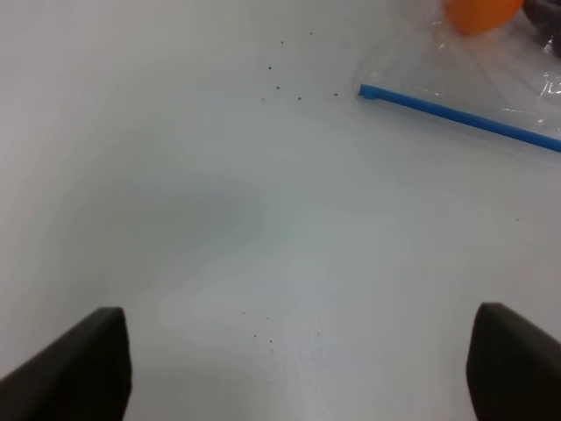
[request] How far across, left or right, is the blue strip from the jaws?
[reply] For the blue strip: 7.6cm right.
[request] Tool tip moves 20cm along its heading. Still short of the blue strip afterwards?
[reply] yes
